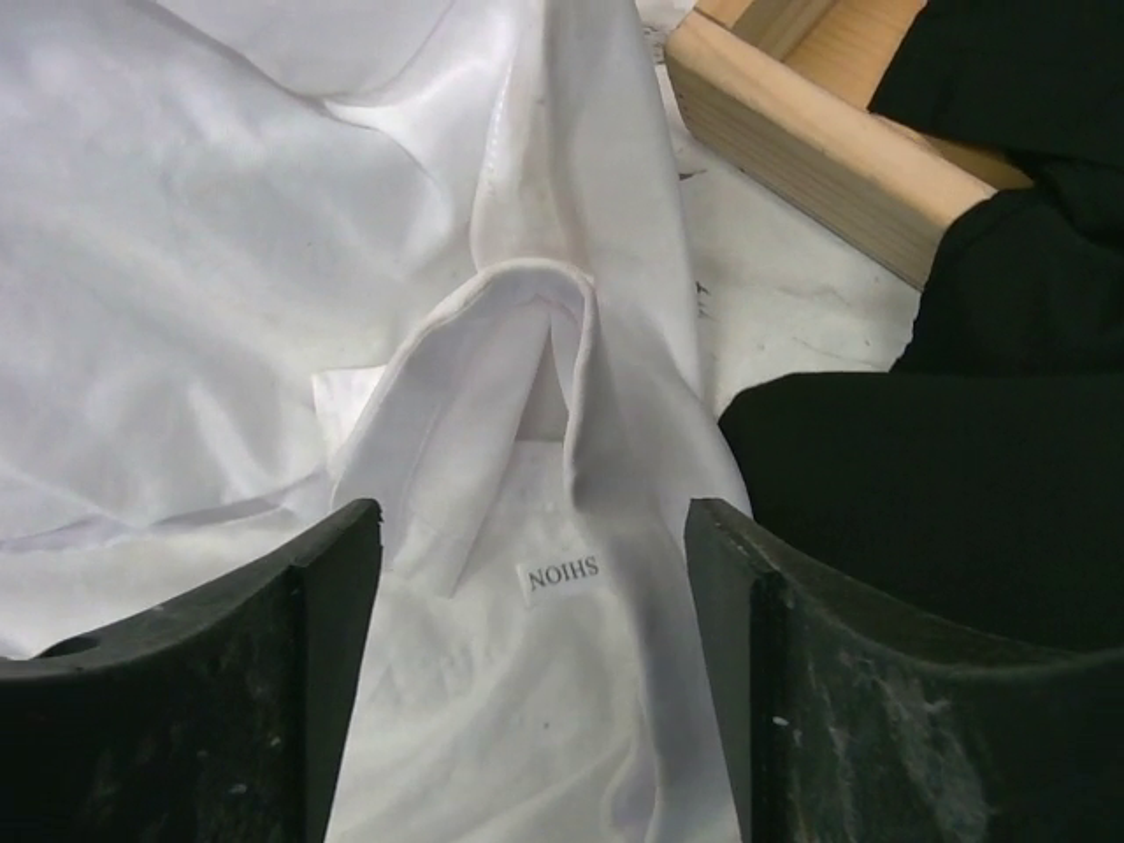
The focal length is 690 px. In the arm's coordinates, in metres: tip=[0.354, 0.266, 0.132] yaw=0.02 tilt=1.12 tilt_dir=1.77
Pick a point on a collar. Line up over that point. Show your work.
Collar: at (510, 350)
Spot straight below the gripper: (581, 519)
Gap right in the image ≈ -0.028 m
Gap up in the image ≈ 0.054 m
Image right, in the arm's axes = (cos(yaw), sin(yaw)) = (cos(0.02), sin(0.02)) = (1.000, 0.020)
Image up, in the arm's axes = (-sin(yaw), cos(yaw)) = (-0.020, 1.000)
Move = gap right · image right + gap up · image up = -0.028 · (1.000, 0.020) + 0.054 · (-0.020, 1.000) = (-0.029, 0.053) m
Target = tip + move = (0.354, 0.266) + (-0.029, 0.053) = (0.325, 0.319) m
Length of the move = √((-0.029)² + 0.053²) = 0.060 m
Lined up before the move (within 0.02 m)? 0.060 ≥ 0.02, so no
